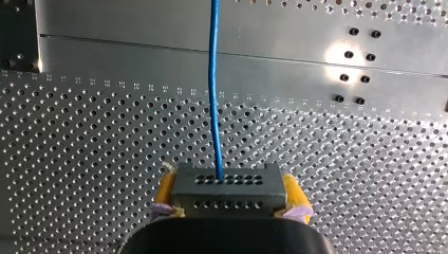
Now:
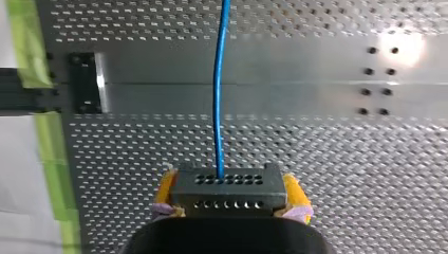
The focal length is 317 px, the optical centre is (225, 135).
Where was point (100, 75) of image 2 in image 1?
[41, 25]
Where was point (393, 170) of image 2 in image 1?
[363, 165]
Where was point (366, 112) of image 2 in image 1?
[341, 99]
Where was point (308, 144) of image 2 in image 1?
[278, 130]
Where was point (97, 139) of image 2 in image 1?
[29, 104]
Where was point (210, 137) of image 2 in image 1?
[170, 114]
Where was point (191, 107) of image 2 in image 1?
[150, 75]
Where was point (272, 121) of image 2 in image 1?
[242, 100]
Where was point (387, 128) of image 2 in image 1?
[361, 118]
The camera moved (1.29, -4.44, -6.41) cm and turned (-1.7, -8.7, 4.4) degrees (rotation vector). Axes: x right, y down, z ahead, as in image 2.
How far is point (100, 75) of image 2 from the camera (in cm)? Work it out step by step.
Same point in image 1: (41, 25)
Lens distortion: small
With the camera's turn undone = (41, 25) rotated by (1.7, 8.7, -4.4) degrees = (92, 35)
Parallax in y = 35 - 75 = -40 px
Pixels from centre = 35 - 135 = -100 px
Depth = (focal length × move down - pixels from centre × move ahead) / parallax = (317 × (-4.44) - (-100) × (-6.41)) / (-40) = (-1407.48 - 641) / (-40) = -2048.48 / (-40) = 51.2 cm
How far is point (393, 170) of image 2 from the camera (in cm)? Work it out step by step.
Same point in image 1: (363, 165)
Lens distortion: small
With the camera's turn undone = (363, 165) rotated by (1.7, 8.7, -4.4) degrees = (426, 144)
Parallax in x = 426 - 393 = 33 px
Pixels from centre = 426 - 225 = 201 px
Depth = (focal length × move right - pixels from centre × move ahead) / parallax = (317 × 1.29 - 201 × (-6.41)) / 33 = (408.93 - (-1288.41)) / 33 = 1697.34 / 33 = 51.4 cm
